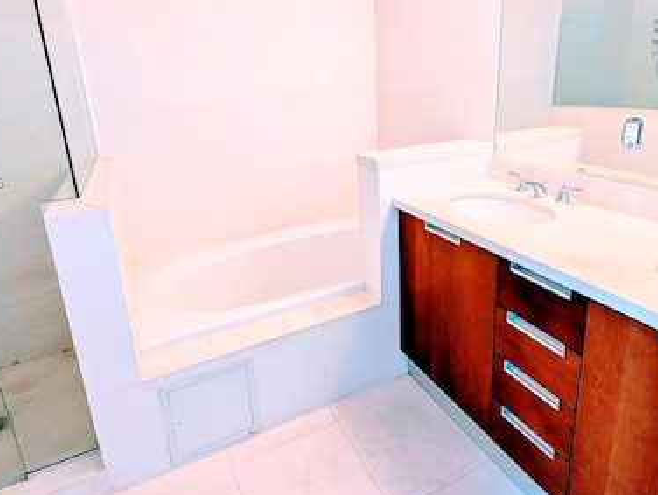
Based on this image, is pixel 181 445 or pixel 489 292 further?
pixel 181 445

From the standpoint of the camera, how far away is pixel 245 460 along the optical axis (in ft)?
5.42

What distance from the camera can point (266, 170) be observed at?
7.61ft

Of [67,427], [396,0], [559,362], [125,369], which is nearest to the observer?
[559,362]

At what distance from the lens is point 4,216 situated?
1865 mm

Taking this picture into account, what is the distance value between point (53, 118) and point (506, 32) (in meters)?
1.87

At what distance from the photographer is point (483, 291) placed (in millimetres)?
1323

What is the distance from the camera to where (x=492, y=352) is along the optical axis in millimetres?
1357

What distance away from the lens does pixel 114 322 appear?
4.47ft

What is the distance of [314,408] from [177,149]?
1379mm

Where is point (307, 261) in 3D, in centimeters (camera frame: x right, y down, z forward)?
(-12, 5, 241)

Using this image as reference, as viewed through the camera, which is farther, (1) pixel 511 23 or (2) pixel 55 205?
(1) pixel 511 23

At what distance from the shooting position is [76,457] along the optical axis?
1590 mm

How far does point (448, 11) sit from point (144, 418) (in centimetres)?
206

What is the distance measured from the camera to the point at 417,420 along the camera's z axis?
5.79ft

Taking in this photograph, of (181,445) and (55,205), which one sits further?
(181,445)

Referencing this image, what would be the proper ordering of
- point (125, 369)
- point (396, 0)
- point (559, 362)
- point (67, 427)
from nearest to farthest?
1. point (559, 362)
2. point (125, 369)
3. point (67, 427)
4. point (396, 0)

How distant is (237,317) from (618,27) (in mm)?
1716

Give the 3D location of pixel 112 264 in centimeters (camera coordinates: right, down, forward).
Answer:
(-65, 4, 130)

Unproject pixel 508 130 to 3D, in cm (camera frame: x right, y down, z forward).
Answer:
(79, -52, 173)

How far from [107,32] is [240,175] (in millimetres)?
916

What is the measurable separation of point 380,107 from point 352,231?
0.78 meters

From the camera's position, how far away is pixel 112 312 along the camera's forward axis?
1351 mm
